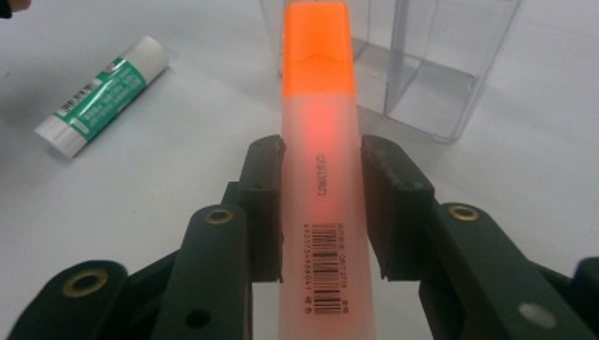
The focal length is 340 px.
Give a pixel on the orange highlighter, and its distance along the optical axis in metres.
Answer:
(320, 166), 0.089 metres

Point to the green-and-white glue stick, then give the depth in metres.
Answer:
(103,96), 0.215 metres

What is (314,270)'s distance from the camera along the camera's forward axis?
0.080 meters

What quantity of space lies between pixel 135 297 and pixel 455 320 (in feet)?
0.197

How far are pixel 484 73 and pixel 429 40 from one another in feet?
0.090

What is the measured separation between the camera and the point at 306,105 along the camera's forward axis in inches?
3.67

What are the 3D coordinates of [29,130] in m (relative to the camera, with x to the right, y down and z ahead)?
(-0.191, -0.028, 0.233)

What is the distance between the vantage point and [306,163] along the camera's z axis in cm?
8.8

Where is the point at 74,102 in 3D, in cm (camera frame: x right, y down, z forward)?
(-14.2, -4.3, 20.7)

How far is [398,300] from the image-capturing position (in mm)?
148

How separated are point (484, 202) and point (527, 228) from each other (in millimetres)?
21

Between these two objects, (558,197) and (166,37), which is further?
(166,37)

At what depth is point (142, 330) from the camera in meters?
0.061

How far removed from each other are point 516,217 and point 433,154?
50 mm

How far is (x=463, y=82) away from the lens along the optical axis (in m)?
0.150

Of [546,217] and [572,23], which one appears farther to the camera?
[572,23]

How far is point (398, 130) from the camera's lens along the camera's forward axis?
0.644 ft

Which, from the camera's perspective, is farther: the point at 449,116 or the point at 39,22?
the point at 39,22

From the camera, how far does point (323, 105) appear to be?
0.093 meters
